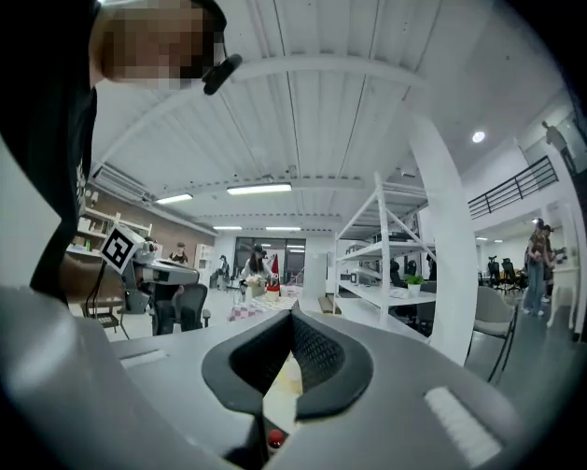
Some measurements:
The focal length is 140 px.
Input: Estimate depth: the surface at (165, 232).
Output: 3.90m.
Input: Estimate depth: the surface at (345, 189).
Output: 2.53m.
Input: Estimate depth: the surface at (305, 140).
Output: 1.74m.
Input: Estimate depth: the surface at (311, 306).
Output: 4.22m.
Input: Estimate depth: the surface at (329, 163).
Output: 2.18m.
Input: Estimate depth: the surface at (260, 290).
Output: 2.12m.
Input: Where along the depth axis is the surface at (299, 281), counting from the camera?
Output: 5.12m.
